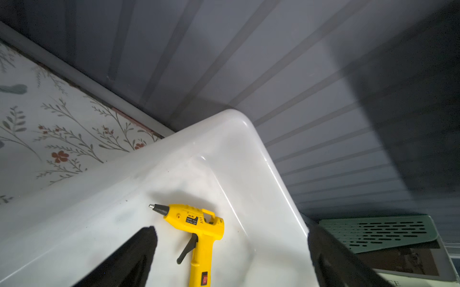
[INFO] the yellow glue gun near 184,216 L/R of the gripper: left
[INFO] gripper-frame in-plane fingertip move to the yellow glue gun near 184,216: left: 7 cm, down: 12 cm
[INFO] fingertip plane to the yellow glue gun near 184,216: 11 cm
